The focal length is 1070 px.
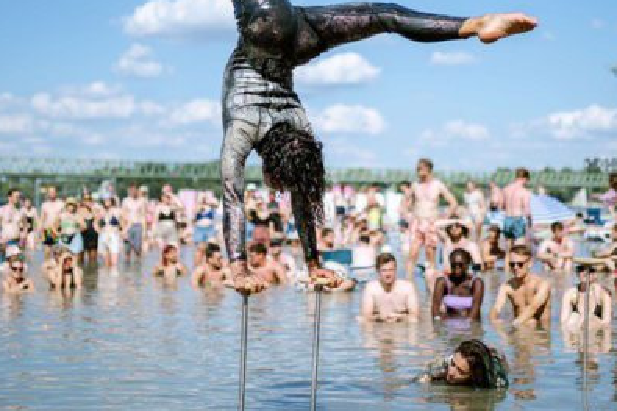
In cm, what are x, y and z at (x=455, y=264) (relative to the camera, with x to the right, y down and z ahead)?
(206, 83, 1505)

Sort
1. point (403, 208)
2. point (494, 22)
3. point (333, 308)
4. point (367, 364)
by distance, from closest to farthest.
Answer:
point (494, 22), point (367, 364), point (333, 308), point (403, 208)

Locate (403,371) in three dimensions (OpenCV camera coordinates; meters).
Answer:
(0.92, 1.60, 10.47)

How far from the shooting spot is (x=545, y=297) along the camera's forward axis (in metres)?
13.9

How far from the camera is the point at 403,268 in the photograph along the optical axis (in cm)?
2587

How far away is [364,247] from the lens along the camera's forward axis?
2195 cm

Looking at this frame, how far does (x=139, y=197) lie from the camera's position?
32.1 m

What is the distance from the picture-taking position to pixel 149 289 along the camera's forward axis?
2032 cm

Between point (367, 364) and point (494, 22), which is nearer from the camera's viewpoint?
point (494, 22)

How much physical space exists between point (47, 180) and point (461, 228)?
142ft

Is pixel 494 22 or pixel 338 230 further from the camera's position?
pixel 338 230

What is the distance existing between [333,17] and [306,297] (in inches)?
519

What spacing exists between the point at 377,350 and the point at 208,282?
1010cm

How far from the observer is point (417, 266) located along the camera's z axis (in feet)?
73.2

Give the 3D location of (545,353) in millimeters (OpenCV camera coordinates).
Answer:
(2539, 1583, 11520)

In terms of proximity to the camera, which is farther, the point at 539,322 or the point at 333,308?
the point at 333,308

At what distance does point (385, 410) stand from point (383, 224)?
95.4 feet

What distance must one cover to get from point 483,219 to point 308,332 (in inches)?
672

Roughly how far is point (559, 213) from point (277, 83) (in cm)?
1834

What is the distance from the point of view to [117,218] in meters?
30.2

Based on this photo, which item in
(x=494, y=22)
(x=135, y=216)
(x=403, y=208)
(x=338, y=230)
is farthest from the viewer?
(x=338, y=230)

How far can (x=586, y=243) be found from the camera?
37362mm

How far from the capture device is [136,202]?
31588 millimetres
